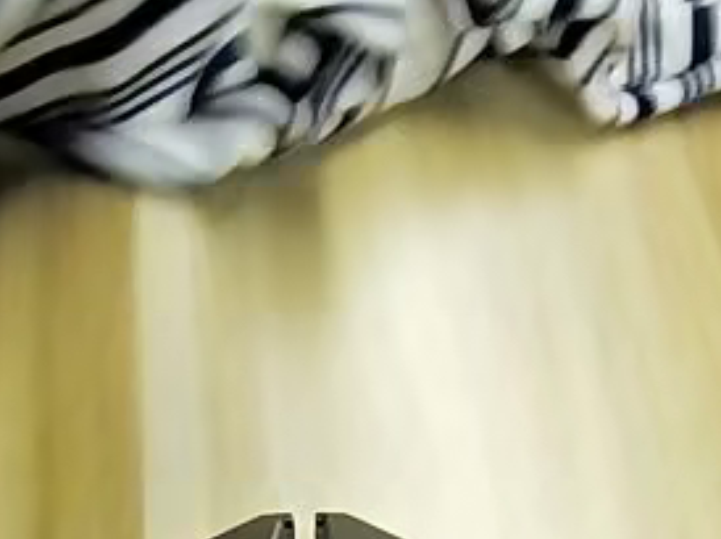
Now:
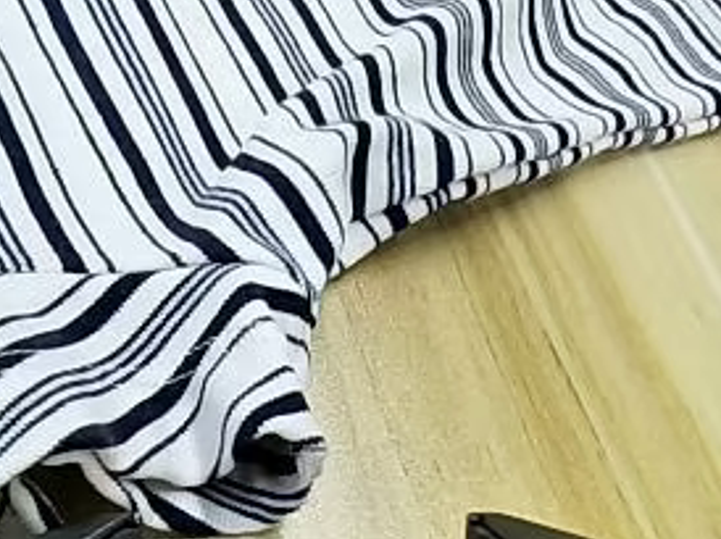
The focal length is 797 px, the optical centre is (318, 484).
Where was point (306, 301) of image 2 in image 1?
moved
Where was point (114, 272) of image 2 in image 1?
moved
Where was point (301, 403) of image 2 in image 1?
moved
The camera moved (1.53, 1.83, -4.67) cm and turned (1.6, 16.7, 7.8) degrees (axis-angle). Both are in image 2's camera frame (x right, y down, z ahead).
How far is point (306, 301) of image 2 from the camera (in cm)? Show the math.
Same point in image 1: it moved, so can't triangulate
Depth ≈ 14.6 cm
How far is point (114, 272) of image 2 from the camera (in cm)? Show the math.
Same point in image 1: it moved, so can't triangulate
Depth ≈ 14.1 cm
